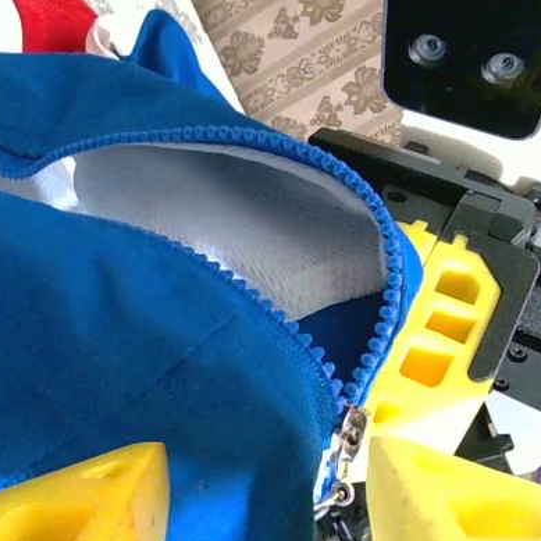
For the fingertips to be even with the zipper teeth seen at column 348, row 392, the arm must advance 2cm.
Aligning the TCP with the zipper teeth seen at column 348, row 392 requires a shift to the right.
